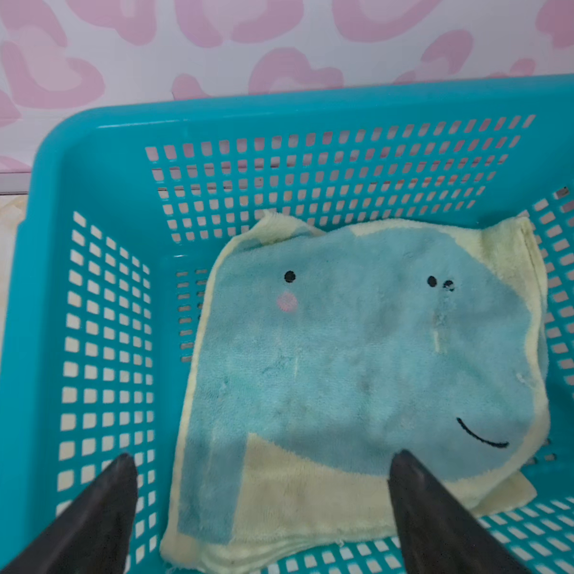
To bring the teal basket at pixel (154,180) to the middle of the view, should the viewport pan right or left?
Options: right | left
left
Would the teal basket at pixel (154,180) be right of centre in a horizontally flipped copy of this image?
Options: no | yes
yes
